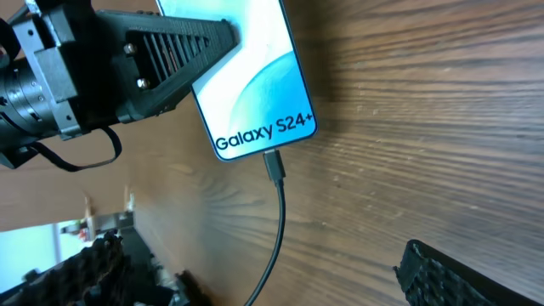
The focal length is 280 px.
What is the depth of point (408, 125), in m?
0.172
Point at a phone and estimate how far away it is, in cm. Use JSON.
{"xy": [253, 100], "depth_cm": 18.4}
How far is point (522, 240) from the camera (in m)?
0.134
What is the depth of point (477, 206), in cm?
14.7
